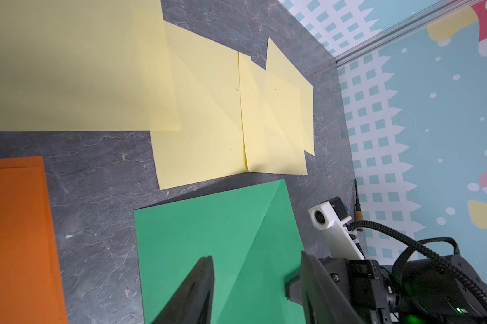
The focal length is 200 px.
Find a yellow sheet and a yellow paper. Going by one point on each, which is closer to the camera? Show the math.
Yellow sheet: at (270, 96), depth ≈ 37.6 cm
Yellow paper: at (200, 153), depth ≈ 24.4 cm
Comparison: 24.4 < 37.6
Closer to the camera: yellow paper
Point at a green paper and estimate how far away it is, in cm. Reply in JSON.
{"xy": [237, 225], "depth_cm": 24.4}
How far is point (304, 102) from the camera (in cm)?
47.9
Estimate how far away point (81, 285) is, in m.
0.150
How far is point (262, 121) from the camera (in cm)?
34.6
